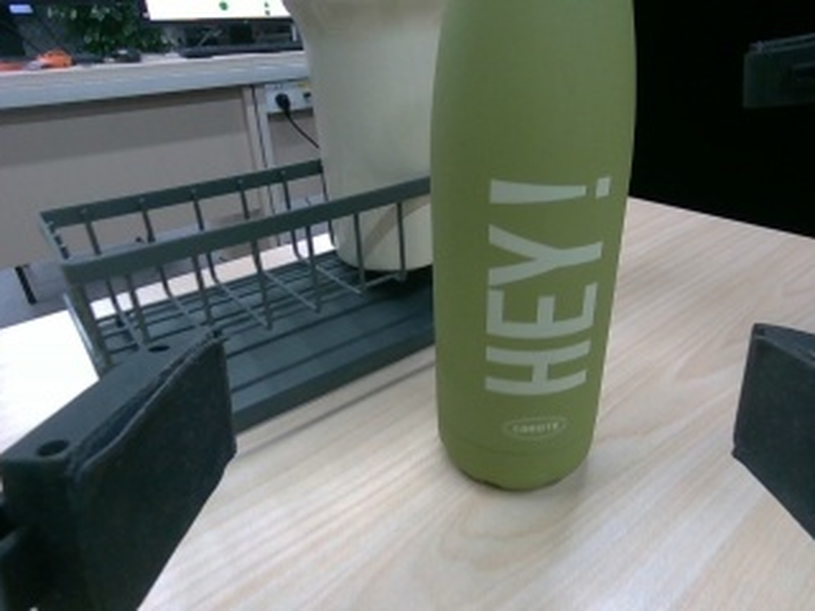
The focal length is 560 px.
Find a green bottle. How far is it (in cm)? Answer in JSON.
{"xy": [536, 57], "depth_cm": 15.6}
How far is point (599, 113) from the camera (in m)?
0.164
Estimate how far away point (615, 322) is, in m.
0.363
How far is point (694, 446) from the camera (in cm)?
25.6
